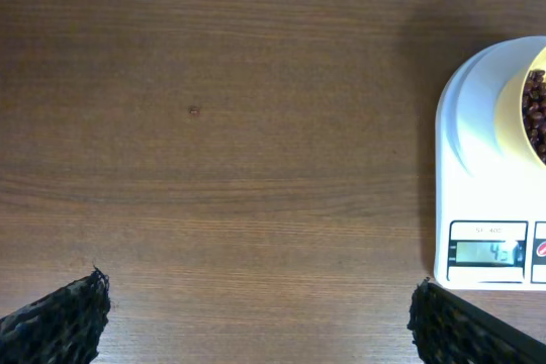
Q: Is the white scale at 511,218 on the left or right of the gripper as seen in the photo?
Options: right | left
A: right
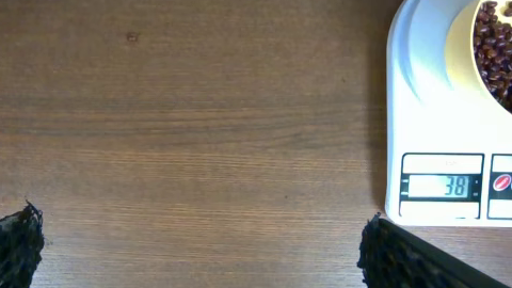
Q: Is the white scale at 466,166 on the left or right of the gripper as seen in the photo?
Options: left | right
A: right
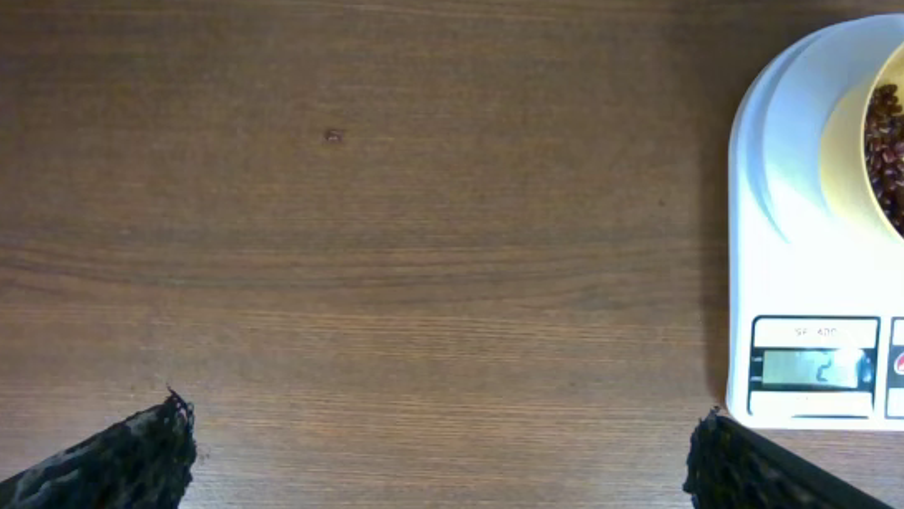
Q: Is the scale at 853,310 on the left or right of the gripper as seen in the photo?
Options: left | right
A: right
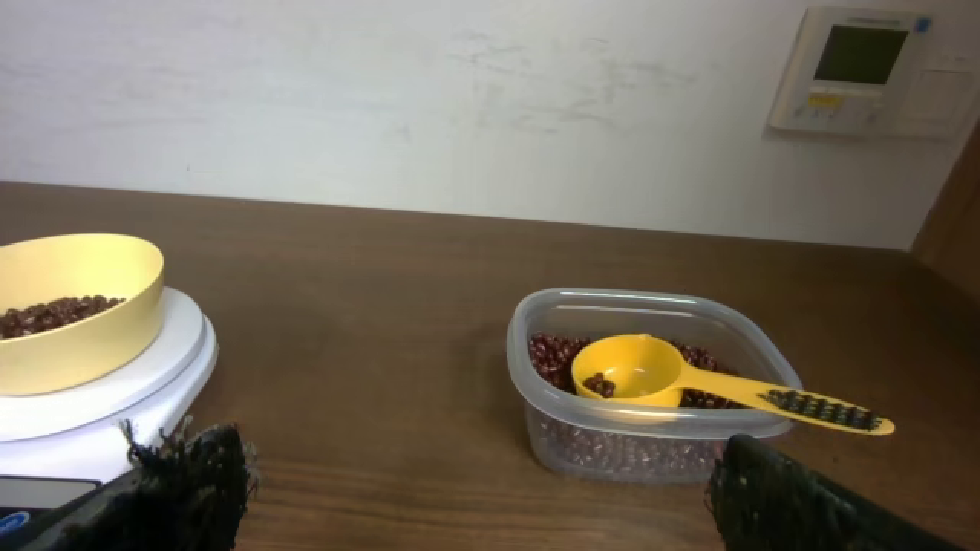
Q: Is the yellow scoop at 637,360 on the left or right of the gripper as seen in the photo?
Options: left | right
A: right
